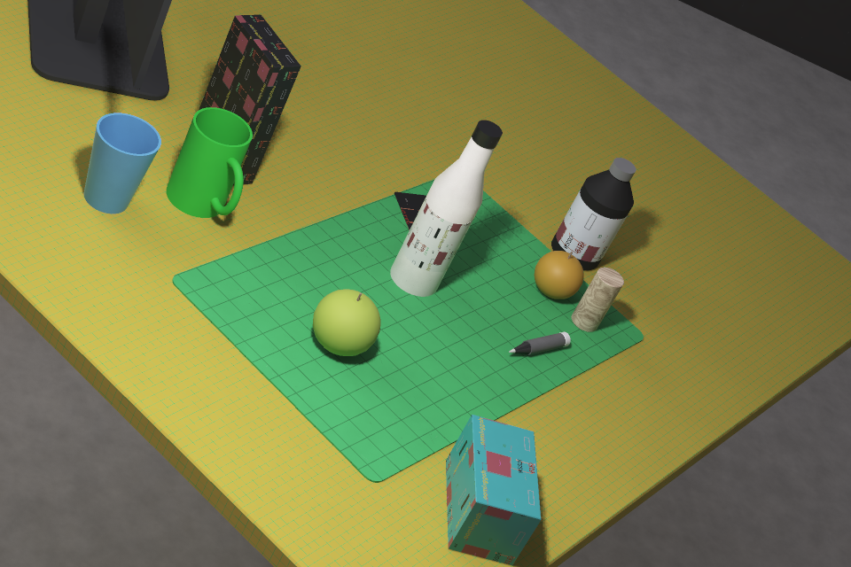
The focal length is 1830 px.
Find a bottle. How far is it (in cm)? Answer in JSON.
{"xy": [445, 216], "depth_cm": 206.8}
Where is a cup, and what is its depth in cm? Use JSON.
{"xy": [119, 160], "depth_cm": 198.5}
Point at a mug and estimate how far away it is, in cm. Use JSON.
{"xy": [210, 164], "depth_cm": 205.0}
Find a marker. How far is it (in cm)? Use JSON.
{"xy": [542, 344], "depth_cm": 213.7}
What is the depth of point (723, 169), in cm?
263.9
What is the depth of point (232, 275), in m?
2.042
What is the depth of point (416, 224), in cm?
210.2
